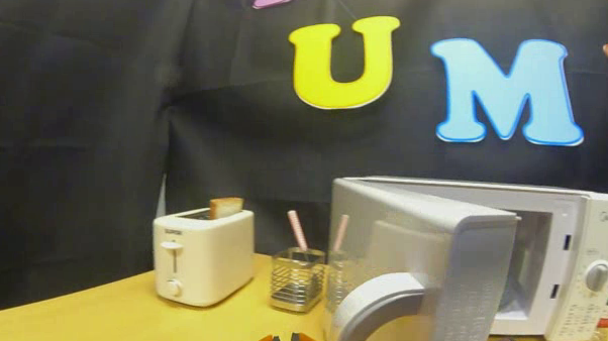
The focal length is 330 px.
Q1. depth of the bread slice at pixel [225, 207]
(Unit: centimeters)
A1. 59.4 centimetres

Q2. Check whether the distance from the camera to the microwave at pixel [571, 255] exceeds 51 centimetres.
A2. no

Q3. camera to the toaster at pixel [203, 255] distance pls
(Unit: centimeters)
A3. 48.7 centimetres

Q4. quick check: the spot at [202, 325] or the spot at [132, 283] closer to cam?
A4. the spot at [202, 325]

Q5. Which is further off, the spot at [566, 296] or the spot at [320, 70]?
A5. the spot at [320, 70]

Q6. If I'm looking through this camera, how far away is the spot at [166, 306] in centimeters?
A6. 47.3 centimetres

